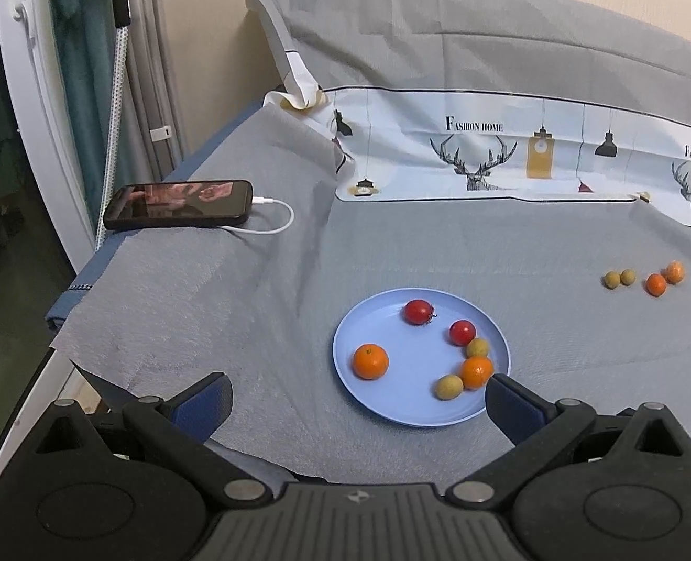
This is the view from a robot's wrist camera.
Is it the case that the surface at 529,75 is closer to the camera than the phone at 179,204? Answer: no
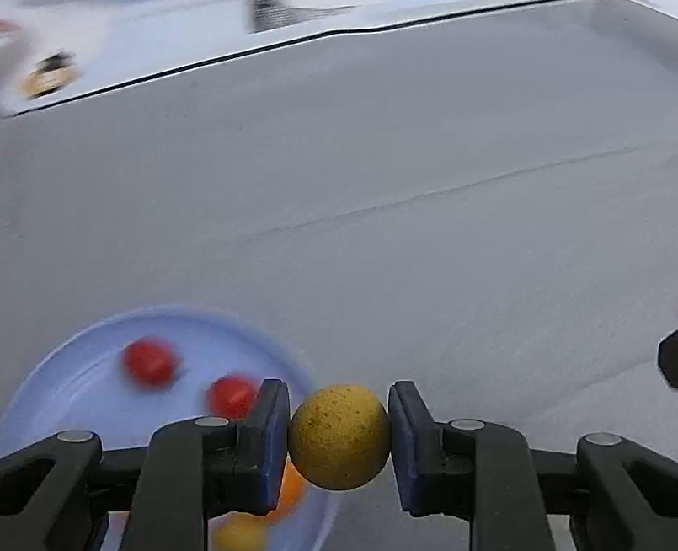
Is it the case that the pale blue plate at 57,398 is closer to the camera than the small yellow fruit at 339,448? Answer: no
